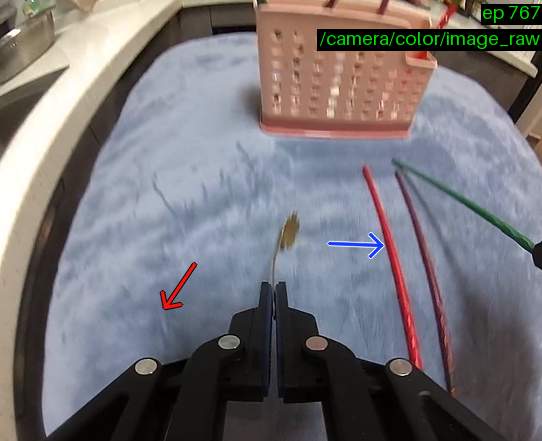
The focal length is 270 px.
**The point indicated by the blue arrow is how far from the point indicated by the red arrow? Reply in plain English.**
18.7 centimetres or so.

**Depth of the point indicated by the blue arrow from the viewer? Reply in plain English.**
Roughly 22.1 centimetres from the viewpoint.

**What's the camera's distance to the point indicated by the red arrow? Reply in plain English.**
Around 19.2 centimetres.

